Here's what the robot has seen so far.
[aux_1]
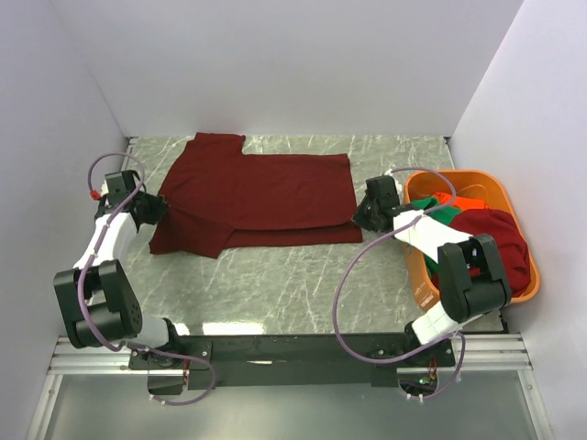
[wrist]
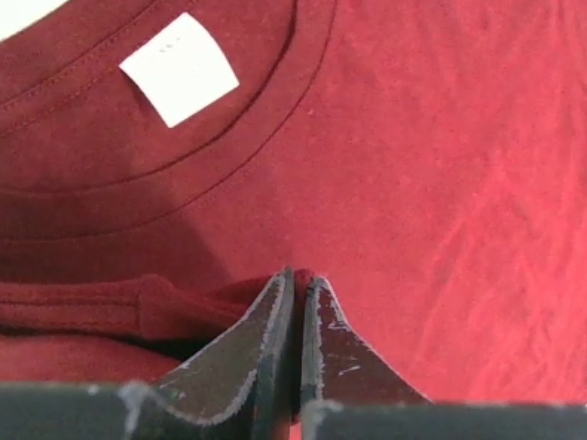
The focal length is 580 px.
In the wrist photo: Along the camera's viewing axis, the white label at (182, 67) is 21.1 cm out.
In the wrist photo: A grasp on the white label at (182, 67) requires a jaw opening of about 3.3 cm.
